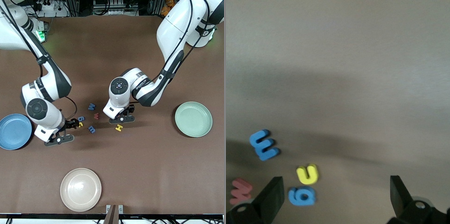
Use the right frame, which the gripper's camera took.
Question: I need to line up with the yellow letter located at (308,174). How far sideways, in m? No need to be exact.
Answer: Left 0.04 meters.

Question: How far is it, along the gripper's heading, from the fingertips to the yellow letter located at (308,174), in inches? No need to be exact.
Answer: 3 inches.

